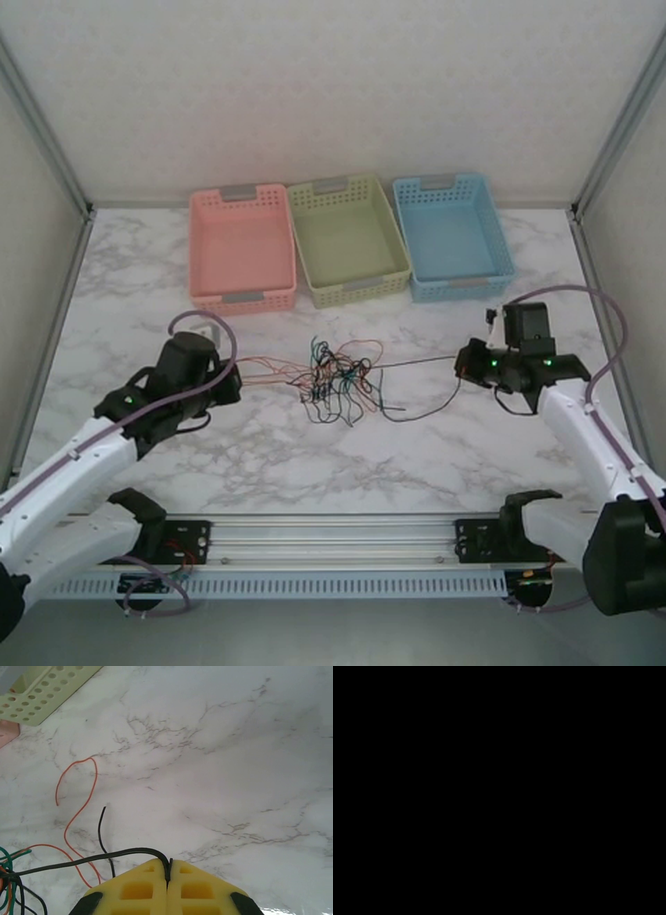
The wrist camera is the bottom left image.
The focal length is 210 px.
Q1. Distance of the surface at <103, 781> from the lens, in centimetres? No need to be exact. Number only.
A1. 25

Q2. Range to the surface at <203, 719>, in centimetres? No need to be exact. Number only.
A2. 19

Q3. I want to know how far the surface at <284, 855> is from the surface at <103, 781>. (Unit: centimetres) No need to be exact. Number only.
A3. 20

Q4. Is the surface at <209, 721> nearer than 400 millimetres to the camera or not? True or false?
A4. true

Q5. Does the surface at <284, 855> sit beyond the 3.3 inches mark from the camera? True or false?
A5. true

